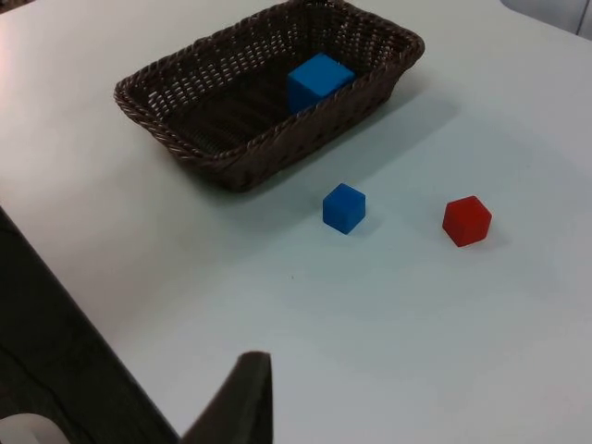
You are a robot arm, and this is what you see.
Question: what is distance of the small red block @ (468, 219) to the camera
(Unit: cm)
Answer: about 48.3 centimeters

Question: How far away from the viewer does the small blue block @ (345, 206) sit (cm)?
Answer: about 50.1 centimeters

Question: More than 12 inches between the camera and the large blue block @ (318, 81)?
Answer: yes

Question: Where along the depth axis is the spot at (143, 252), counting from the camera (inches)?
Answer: about 20.2 inches

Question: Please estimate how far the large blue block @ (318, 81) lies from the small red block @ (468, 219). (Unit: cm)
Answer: about 20.4 centimeters

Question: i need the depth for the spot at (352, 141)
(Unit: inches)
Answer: about 23.7 inches

